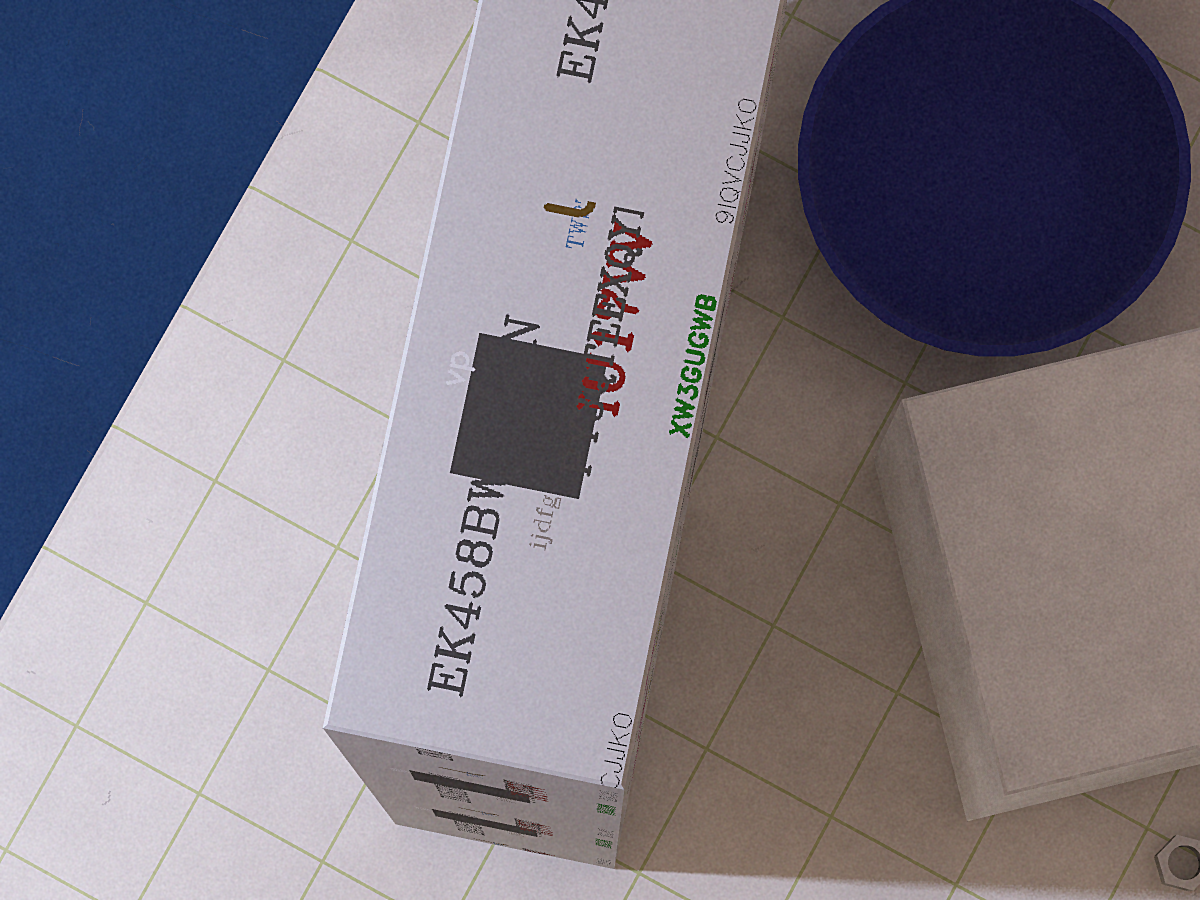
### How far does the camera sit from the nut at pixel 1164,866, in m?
1.038m

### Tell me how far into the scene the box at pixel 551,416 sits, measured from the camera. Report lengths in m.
0.766m

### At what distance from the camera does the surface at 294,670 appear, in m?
1.052m

